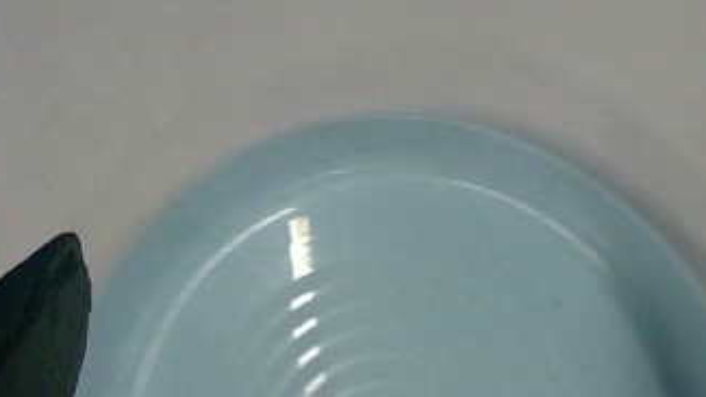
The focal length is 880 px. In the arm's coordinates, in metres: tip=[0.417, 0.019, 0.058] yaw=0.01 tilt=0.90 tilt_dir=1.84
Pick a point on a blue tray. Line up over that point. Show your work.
Blue tray: pixel (420, 365)
Spot straight below the gripper: (568, 331)
Gap right in the picture ≈ -0.039 m
Gap up in the picture ≈ -0.009 m
Picture right, in the arm's axes = (cos(yaw), sin(yaw)) = (cos(0.01), sin(0.01)) = (1.000, 0.010)
Picture up, in the arm's axes = (-sin(yaw), cos(yaw)) = (-0.010, 1.000)
Move = gap right × picture right + gap up × picture up = -0.039 × (1.000, 0.010) + (-0.009) × (-0.010, 1.000) = (-0.039, -0.009) m
Goal = tip + move = (0.417, 0.019) + (-0.039, -0.009) = (0.378, 0.010) m
Length of the move = √((-0.039)² + (-0.009)²) = 0.040 m
Lined up already (within 0.02 m)? 0.040 ≥ 0.02, so no
